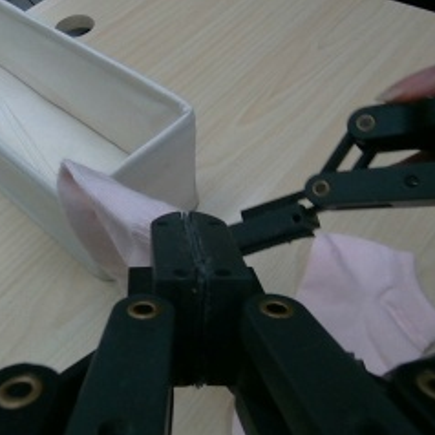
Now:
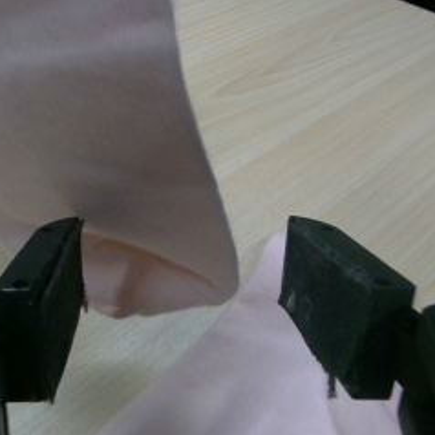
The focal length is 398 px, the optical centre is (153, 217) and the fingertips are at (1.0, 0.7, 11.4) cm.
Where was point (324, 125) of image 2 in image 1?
[328, 134]
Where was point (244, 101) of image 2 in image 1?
[263, 125]
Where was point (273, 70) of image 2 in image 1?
[278, 89]
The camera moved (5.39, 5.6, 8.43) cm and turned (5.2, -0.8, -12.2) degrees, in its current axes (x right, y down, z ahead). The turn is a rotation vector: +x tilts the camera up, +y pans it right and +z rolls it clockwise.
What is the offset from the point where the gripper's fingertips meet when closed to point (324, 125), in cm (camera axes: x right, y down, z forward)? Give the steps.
In image 1: (328, 134)
Lens distortion: small
Without the rotation = (328, 134) rotated by (-5.2, 0.8, 12.2) degrees = (343, 209)
Parallax in y = 209 − 125 = 84 px
Pixels from centre = 209 − 217 = -8 px
Depth = (focal length × move down − pixels from centre × move ahead) / parallax = (398 × 5.6 − (-8) × 8.43) / 84 = (2228.8 − (-67.44)) / 84 = 2296.24 / 84 = 27.3 cm
Right of the camera = (x − centre x) × depth / focal length = (324 − 153) × 27.3 / 398 = 11.7 cm
Down from the camera = (y − centre y) × depth / focal length = (125 − 217) × 27.3 / 398 = -6.3 cm
Offset = (right, down, depth) − fingertips = (11.7, -6.3, 27.3) − (1.0, 0.7, 11.4) = (10.7, -7.0, 15.9) cm
If I closed now, would that point be between the fingertips? no
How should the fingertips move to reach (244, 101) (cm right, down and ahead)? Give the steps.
In image 1: (263, 125)
Lens distortion: small
Without the rotation = (263, 125) rotated by (-5.2, 0.8, 12.2) degrees = (280, 187)
Parallax in y = 187 − 101 = 86 px
Pixels from centre = 187 − 217 = -30 px
Depth = (focal length × move down − pixels from centre × move ahead) / parallax = (398 × 5.6 − (-30) × 8.43) / 86 = (2228.8 − (-252.9)) / 86 = 2481.7 / 86 = 28.9 cm
Right of the camera = (x − centre x) × depth / focal length = (244 − 153) × 28.9 / 398 = 6.6 cm
Down from the camera = (y − centre y) × depth / focal length = (101 − 217) × 28.9 / 398 = -8.4 cm
Offset = (right, down, depth) − fingertips = (6.6, -8.4, 28.9) − (1.0, 0.7, 11.4) = (5.6, -9.1, 17.5) cm
If I closed now, would that point be between the fingertips? no
